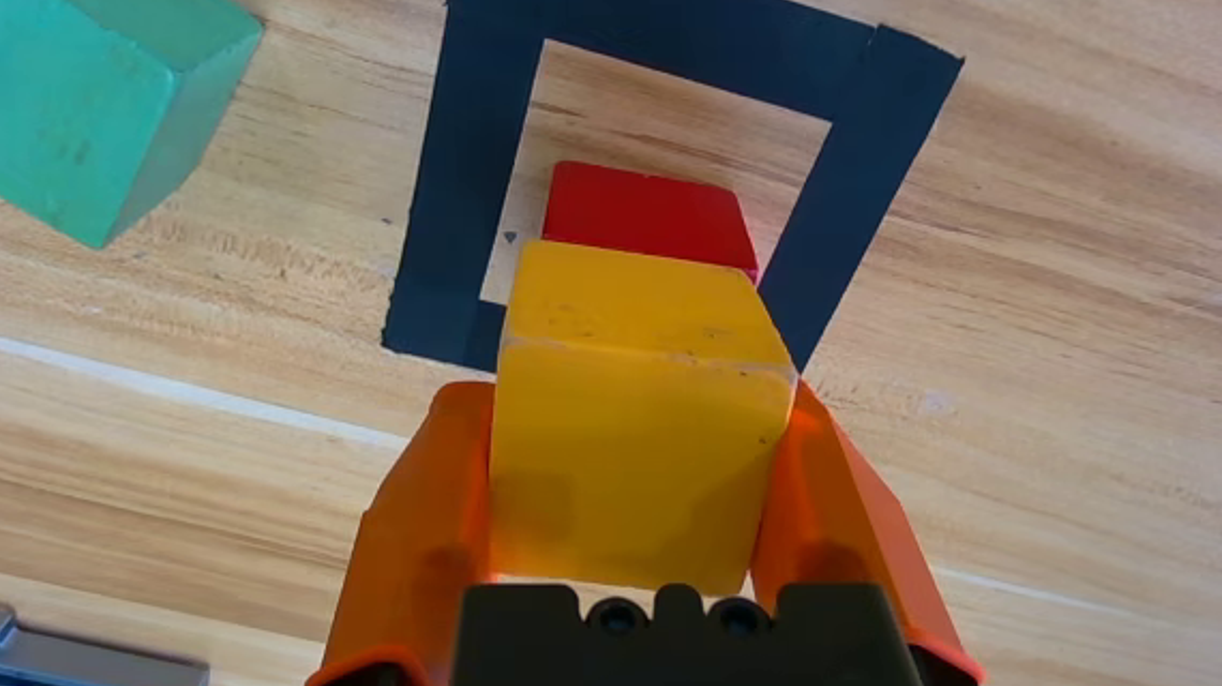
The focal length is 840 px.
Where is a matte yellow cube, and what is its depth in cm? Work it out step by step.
Position in the image: (648, 378)
Edges: (495, 402), (777, 442)
Apparent span = √((777 − 495)² + (442 − 402)²) = 285 px
Actual span ≈ 4.1 cm
Depth = focal length × actual span ÷ apparent span = 840 × 4.1 ÷ 285 = 12.1 cm
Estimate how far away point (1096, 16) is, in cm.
16.2
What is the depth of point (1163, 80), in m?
0.17
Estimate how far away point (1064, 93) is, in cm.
17.0
